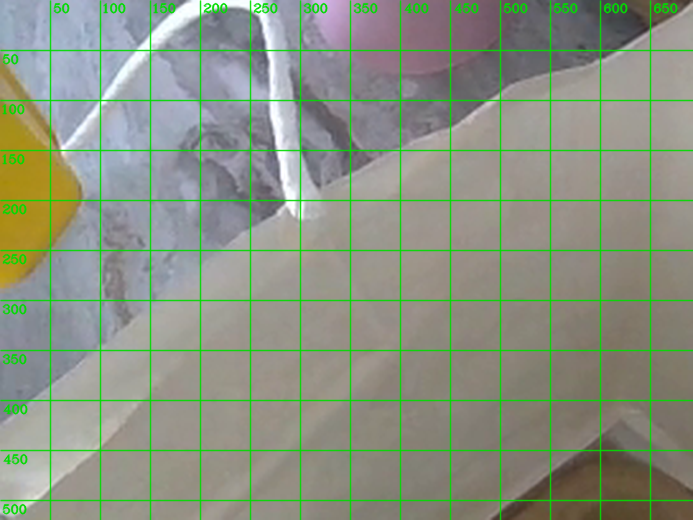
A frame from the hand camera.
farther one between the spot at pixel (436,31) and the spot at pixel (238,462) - the spot at pixel (436,31)
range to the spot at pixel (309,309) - 0.167 m
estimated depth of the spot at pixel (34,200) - 0.116 m
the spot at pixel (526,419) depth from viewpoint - 0.283 m
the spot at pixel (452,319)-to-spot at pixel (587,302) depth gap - 0.035 m
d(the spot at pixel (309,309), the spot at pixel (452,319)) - 0.045 m
